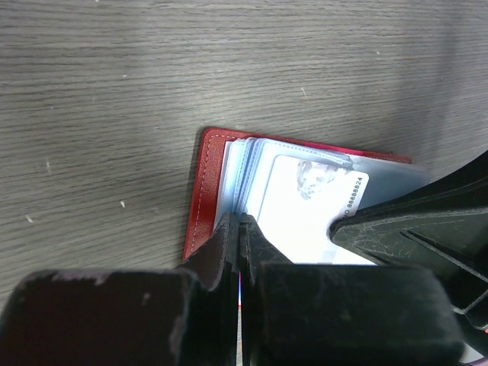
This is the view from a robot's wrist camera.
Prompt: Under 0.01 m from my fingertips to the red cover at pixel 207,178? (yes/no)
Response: no

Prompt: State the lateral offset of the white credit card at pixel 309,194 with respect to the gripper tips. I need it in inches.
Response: The left/right gap between the gripper fingers and the white credit card at pixel 309,194 measures 1.5 in to the right.

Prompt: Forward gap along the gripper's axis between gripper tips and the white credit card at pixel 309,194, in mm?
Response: The approach-axis offset between the TCP and the white credit card at pixel 309,194 is 15 mm.

